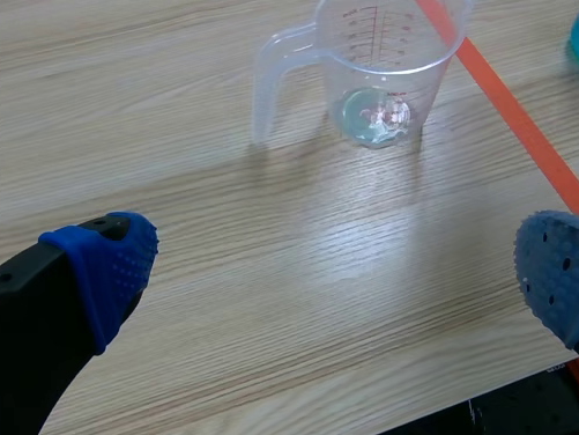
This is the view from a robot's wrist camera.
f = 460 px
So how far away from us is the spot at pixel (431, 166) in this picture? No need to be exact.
Roughly 32 centimetres.
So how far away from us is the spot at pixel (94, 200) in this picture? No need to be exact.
Roughly 32 centimetres.
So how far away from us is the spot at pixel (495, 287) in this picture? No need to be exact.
Roughly 28 centimetres.
